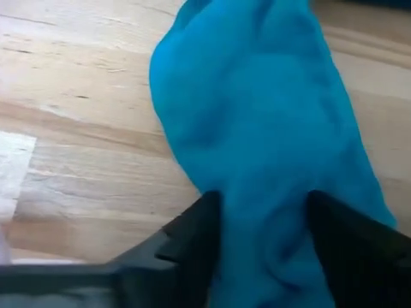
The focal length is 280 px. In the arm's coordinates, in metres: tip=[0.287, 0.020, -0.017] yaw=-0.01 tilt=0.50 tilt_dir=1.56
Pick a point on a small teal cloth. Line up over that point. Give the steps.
Small teal cloth: at (253, 120)
Going straight down, the gripper lands at: (269, 202)
Offset right in the picture: about -0.005 m
Offset up in the picture: about 0.032 m
Picture right, in the arm's axes = (cos(yaw), sin(yaw)) = (cos(-0.01), sin(-0.01)) = (1.000, -0.010)
Picture up, in the arm's axes = (-sin(yaw), cos(yaw)) = (0.010, 1.000)
Move = offset right * picture right + offset up * picture up = -0.005 * (1.000, -0.010) + 0.032 * (0.010, 1.000) = (-0.005, 0.032) m
New position = tip + move = (0.287, 0.020) + (-0.005, 0.032) = (0.282, 0.052) m
Distance to move = sqrt((-0.005)^2 + 0.032^2) = 0.032 m
Lined up to begin with (within 0.02 m)? 0.032 >= 0.02, so no
